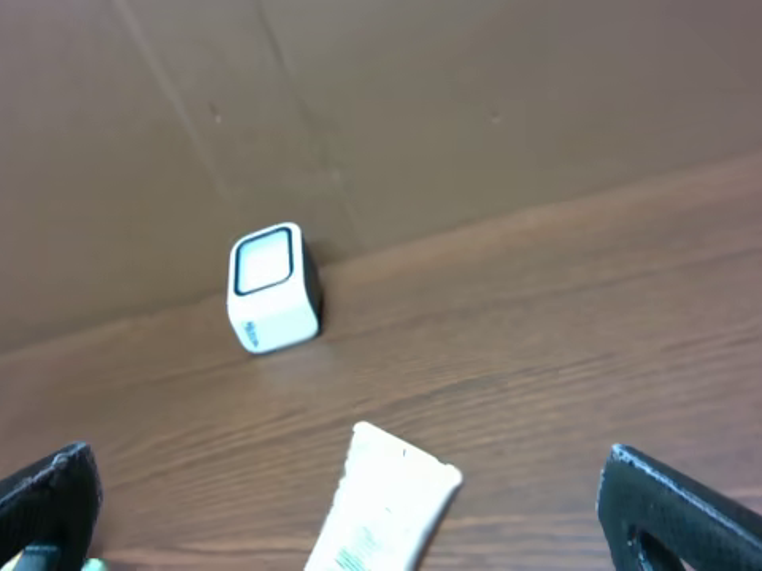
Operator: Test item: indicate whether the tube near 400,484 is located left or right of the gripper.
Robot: right
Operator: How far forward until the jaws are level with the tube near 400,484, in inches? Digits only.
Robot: 6.7
